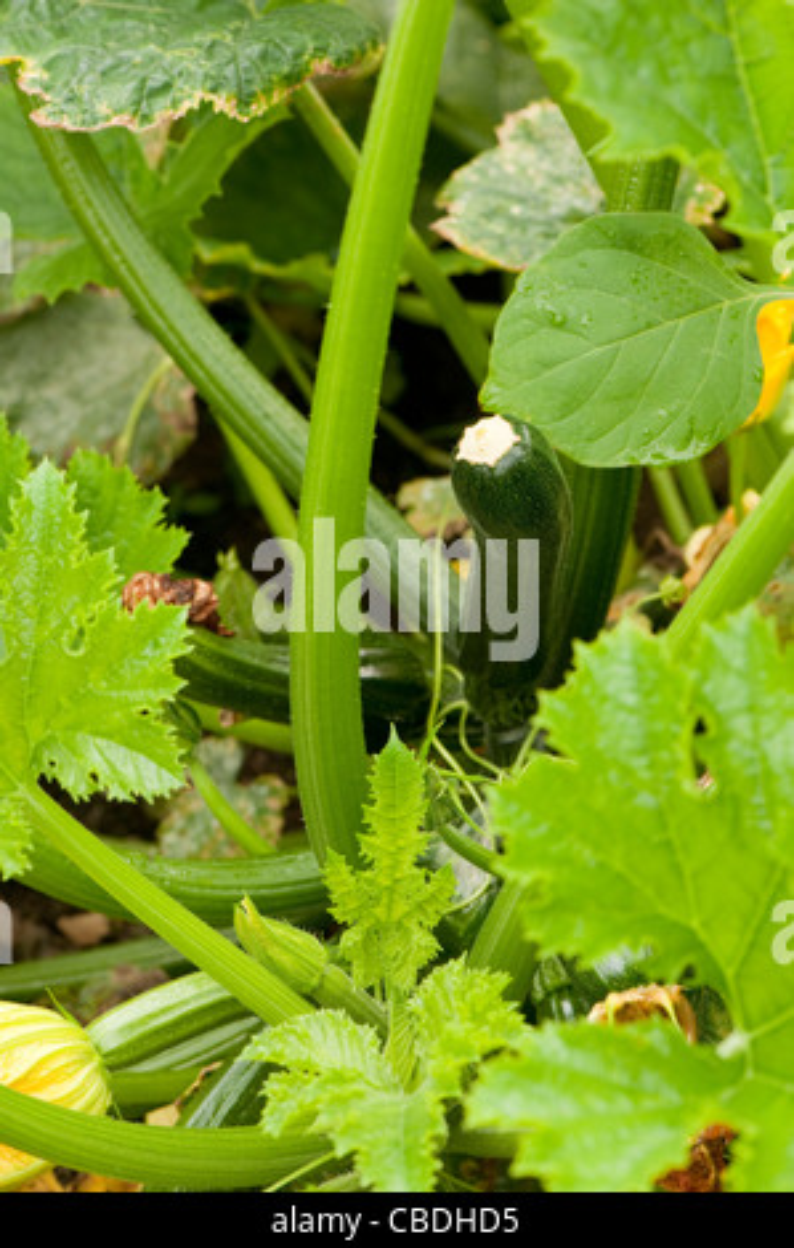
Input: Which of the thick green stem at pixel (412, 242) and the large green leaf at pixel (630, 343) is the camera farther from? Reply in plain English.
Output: It would be the thick green stem.
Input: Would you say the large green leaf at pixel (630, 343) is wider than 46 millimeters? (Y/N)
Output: Y
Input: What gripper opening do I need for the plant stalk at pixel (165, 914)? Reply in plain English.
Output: I'd put it at 12 millimeters.
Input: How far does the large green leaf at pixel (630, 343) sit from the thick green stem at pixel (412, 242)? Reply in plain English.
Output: Estimated: 342 millimeters.
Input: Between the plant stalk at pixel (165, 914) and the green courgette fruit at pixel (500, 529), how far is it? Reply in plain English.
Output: Best guess: 205 millimeters.
